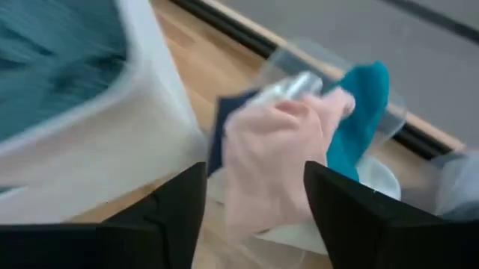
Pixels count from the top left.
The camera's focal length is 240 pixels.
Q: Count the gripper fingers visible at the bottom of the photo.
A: two
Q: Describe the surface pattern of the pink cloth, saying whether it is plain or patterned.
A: plain
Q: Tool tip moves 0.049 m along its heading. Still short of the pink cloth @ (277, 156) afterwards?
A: yep
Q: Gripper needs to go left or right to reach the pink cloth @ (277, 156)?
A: right
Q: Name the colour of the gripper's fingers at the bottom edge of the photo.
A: black
